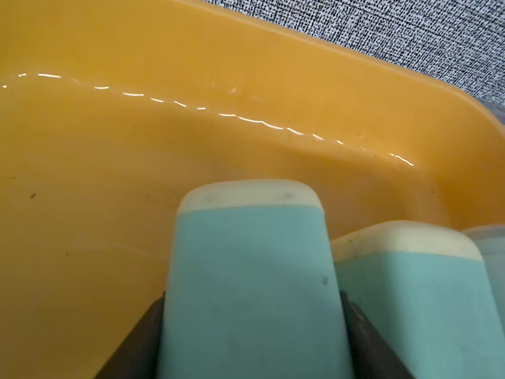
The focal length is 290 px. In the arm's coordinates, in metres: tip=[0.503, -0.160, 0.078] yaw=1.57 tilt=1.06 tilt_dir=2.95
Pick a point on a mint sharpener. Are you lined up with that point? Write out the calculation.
Mint sharpener: pixel (248, 248)
Where the gripper would land if lowered straight down: (250, 315)
Error right in the image: about -0.009 m
Error up in the image: about 0.014 m
Image right, in the arm's axes = (cos(yaw), sin(yaw)) = (cos(1.57), sin(1.57)) = (0.001, 1.000)
Image up, in the arm's axes = (-sin(yaw), cos(yaw)) = (-1.000, 0.001)
Move = error right * image right + error up * image up = -0.009 * (0.001, 1.000) + 0.014 * (-1.000, 0.001) = (-0.014, -0.009) m
Goal = tip + move = (0.503, -0.160) + (-0.014, -0.009) = (0.489, -0.169) m
Length of the move = sqrt((-0.014)^2 + (-0.009)^2) = 0.017 m
Lined up (within 0.02 m)? 0.017 < 0.02, so yes
